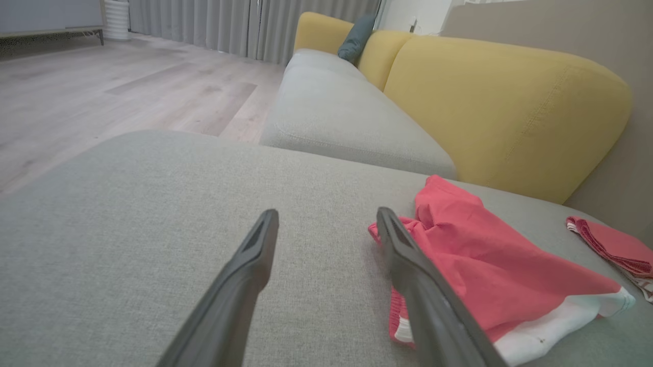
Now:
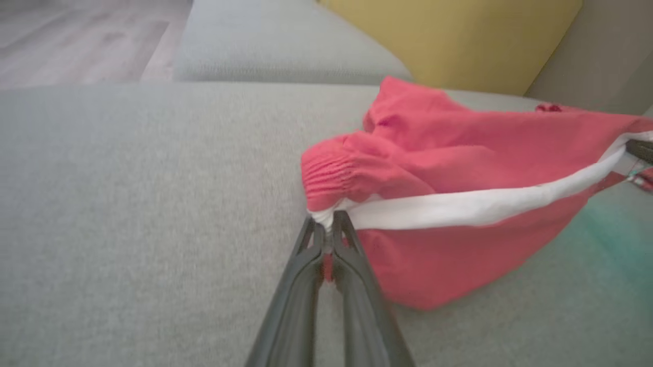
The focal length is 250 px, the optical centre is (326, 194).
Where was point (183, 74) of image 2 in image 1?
[272, 138]
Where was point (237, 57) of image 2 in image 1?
[315, 132]
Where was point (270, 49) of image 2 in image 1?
[341, 130]
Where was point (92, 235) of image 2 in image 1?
[225, 247]
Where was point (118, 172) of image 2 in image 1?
[241, 209]
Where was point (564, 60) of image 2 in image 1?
[605, 176]
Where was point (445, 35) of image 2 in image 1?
[489, 140]
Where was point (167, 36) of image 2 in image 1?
[253, 96]
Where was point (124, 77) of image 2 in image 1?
[214, 123]
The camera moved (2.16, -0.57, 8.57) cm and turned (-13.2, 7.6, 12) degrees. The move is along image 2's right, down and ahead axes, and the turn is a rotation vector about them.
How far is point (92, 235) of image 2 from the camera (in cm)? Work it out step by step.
In image 1: (225, 247)
Lens distortion: too large to triangulate
Estimated depth ~ 14.5 cm
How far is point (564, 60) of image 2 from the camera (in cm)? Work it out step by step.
In image 1: (605, 176)
Lens distortion: too large to triangulate
Estimated depth ~ 61.6 cm
